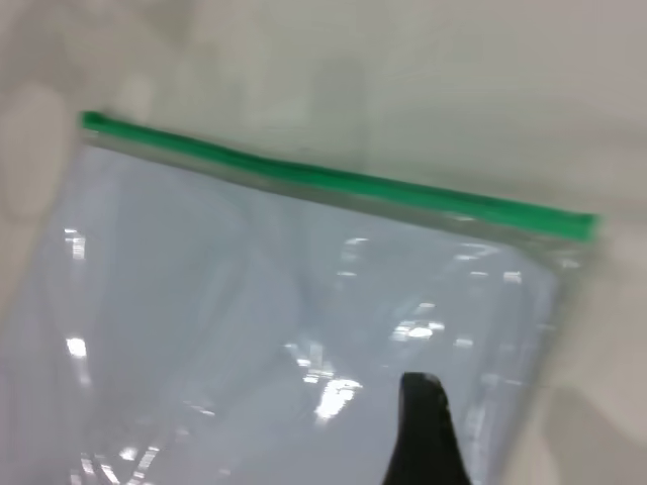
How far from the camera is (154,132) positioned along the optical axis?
360mm

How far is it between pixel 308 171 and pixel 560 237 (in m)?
0.122

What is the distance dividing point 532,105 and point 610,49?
0.035m

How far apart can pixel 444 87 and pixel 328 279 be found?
0.101 m

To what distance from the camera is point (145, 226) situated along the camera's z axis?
13.76 inches

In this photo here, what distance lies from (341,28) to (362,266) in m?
0.126

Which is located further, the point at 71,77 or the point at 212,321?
the point at 71,77

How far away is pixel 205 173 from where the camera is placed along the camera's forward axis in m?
0.337

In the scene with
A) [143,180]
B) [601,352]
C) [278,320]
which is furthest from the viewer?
[143,180]

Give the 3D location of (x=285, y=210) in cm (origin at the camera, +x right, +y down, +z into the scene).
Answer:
(-1.6, -1.8, 30.6)

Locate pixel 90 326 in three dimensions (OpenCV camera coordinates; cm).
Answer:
(-12.9, 4.5, 35.2)

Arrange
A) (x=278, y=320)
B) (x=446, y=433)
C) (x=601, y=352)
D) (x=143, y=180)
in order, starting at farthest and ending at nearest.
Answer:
(x=143, y=180) > (x=278, y=320) > (x=601, y=352) > (x=446, y=433)

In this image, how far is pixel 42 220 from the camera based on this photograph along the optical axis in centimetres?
39.2

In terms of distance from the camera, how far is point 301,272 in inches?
11.51

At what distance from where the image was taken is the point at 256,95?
1.094 ft

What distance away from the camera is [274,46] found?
33.5 cm

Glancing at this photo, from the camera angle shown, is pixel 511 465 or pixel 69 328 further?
pixel 69 328

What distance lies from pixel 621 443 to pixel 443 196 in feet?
0.382

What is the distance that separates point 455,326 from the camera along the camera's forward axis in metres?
0.254

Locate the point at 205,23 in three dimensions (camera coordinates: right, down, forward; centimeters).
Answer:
(-6.6, -13.2, 36.4)

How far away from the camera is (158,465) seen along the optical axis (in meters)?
0.308

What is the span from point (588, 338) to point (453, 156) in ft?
0.305

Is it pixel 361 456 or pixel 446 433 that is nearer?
pixel 446 433
